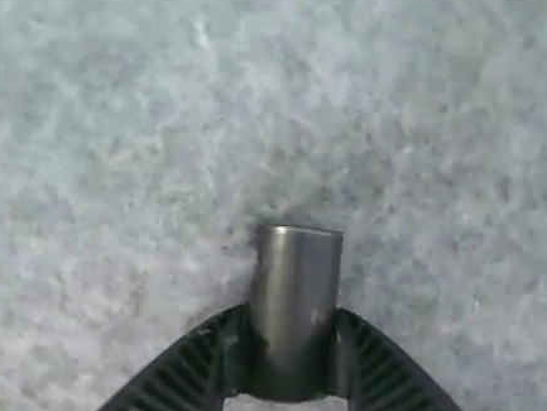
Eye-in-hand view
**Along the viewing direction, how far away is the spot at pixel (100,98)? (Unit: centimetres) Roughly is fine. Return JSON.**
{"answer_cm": 13}

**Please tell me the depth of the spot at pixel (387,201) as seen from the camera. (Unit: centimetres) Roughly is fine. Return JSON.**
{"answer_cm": 13}

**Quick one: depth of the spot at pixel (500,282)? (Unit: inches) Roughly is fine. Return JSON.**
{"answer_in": 5}

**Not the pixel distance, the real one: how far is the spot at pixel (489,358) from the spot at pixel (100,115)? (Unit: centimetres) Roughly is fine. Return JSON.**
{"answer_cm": 11}

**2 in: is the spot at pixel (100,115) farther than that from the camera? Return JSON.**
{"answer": true}

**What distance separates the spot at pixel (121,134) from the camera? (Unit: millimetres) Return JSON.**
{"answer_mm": 126}

